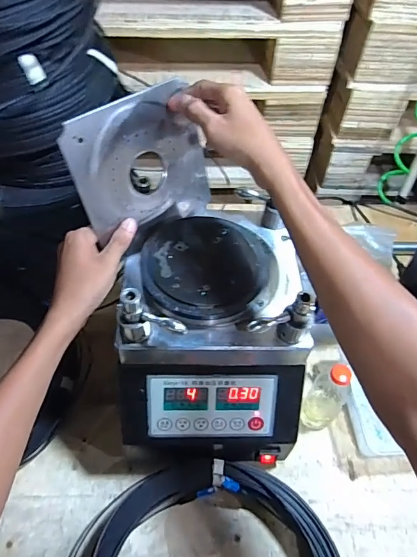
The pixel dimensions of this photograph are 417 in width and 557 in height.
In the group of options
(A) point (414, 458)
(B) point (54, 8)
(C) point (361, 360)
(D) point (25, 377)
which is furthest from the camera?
(B) point (54, 8)

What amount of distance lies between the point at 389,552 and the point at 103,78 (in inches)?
30.22

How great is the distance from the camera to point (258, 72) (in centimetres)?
93.7

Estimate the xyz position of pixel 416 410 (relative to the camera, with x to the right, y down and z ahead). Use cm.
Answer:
(14.8, 9.4, 30.0)

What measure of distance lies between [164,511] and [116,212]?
0.40 metres

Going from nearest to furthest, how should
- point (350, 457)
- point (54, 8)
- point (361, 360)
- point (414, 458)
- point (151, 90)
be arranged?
1. point (414, 458)
2. point (361, 360)
3. point (151, 90)
4. point (54, 8)
5. point (350, 457)

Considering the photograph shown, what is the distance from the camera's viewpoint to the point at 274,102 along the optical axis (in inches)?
34.48

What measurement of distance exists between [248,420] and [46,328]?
10.39 inches

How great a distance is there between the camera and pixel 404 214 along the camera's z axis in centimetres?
94.0

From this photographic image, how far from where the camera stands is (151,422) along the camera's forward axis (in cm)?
50.7

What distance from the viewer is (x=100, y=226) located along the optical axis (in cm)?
48.2

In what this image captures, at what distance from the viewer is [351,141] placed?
95.1 centimetres

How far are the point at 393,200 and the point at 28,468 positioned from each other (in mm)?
936

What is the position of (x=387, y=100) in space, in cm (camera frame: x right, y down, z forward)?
(37.3, -36.9, 87.5)

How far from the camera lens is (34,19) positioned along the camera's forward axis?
0.50 m

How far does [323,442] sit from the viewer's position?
0.64 metres

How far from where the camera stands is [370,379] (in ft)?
1.09

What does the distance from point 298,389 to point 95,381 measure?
0.30 meters

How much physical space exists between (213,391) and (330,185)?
723 millimetres

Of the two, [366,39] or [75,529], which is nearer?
[75,529]

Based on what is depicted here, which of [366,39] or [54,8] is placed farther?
[366,39]

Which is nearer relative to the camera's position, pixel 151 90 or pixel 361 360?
pixel 361 360

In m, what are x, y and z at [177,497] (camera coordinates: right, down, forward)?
(-0.042, 0.297, 0.571)
